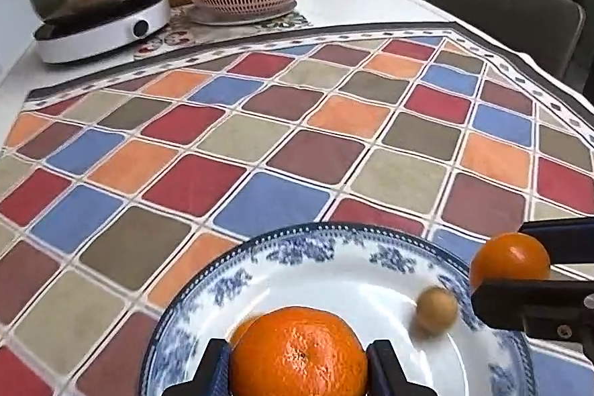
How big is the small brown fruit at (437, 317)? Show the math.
Actual size ≈ 2.8 cm
Edges: (437, 286), (437, 335)
Apparent size = 335 − 286 = 49 px
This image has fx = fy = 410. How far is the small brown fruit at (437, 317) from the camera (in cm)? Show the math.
Depth = focal length × actual size ÷ apparent size = 410 × 2.8 ÷ 49 = 23.4 cm
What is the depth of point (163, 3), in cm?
57.3
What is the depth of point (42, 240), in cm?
29.5
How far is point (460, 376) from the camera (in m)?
0.211
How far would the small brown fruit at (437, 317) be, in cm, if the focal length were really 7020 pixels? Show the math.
Depth = focal length × actual size ÷ apparent size = 7020 × 2.8 ÷ 49 = 401.1 cm
